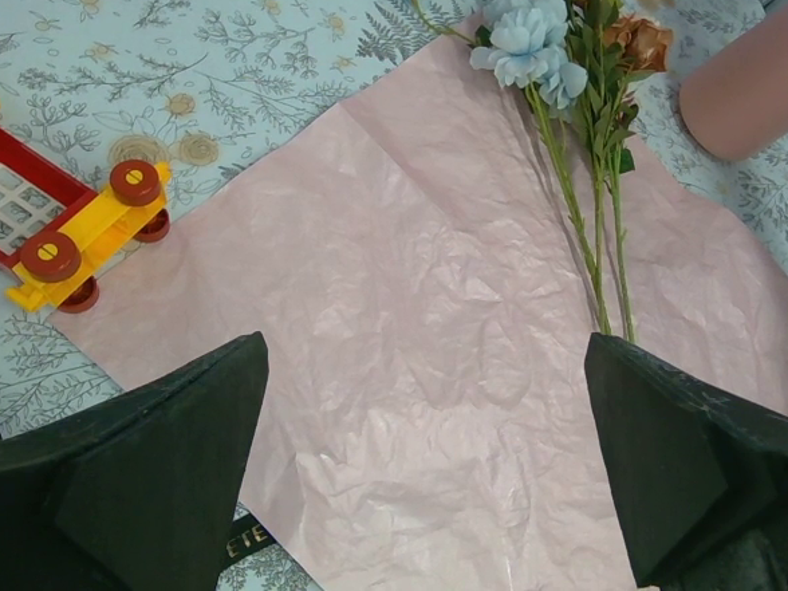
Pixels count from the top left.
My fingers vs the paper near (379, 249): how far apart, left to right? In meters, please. left 0.042 m
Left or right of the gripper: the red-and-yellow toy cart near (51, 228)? left
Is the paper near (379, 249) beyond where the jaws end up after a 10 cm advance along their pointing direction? yes
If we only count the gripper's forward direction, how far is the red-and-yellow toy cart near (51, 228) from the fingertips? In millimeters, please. 149 mm
